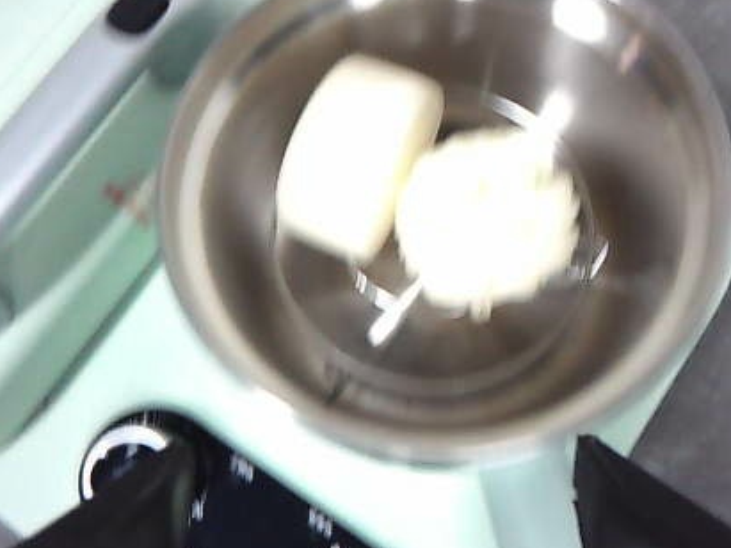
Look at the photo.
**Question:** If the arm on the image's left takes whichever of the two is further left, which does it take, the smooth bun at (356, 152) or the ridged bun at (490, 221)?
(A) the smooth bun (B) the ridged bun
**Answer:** (A)

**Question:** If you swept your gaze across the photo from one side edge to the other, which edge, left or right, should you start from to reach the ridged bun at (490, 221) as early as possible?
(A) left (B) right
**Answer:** (B)

